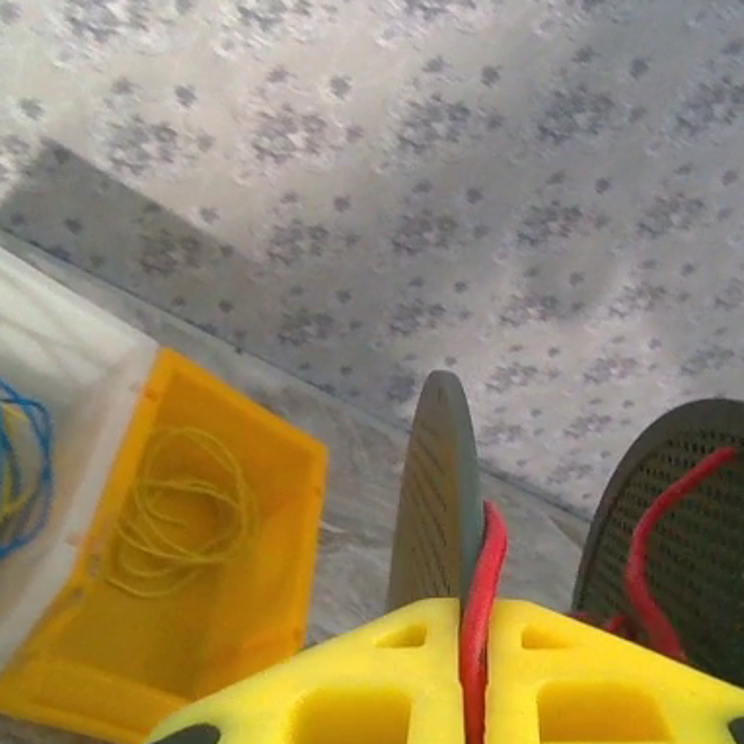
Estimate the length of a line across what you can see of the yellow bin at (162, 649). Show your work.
Physical size ≈ 18.3 cm
Opposite edges: (109, 740), (273, 415)
Apparent size = √((273 − 109)² + (740 − 415)²) = 364 px
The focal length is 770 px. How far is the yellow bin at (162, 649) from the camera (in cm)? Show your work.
Depth = focal length × physical size ÷ apparent size = 770 × 18.3 ÷ 364 = 38.7 cm
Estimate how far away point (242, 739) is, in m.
0.06
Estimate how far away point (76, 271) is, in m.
0.52
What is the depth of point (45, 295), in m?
0.38
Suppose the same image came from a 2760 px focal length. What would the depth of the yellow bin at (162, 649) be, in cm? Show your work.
Depth = focal length × physical size ÷ apparent size = 2760 × 18.3 ÷ 364 = 138.8 cm
